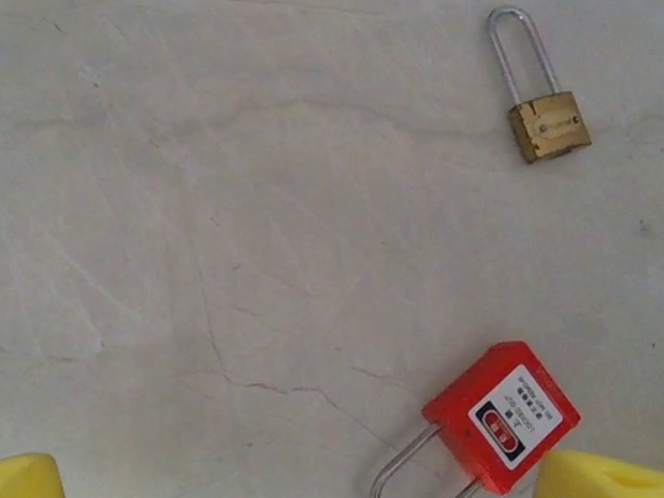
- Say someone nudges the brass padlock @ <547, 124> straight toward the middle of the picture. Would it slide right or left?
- left
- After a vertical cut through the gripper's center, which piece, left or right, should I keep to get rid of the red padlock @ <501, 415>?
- left
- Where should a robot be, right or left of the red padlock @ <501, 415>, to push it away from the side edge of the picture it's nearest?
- right
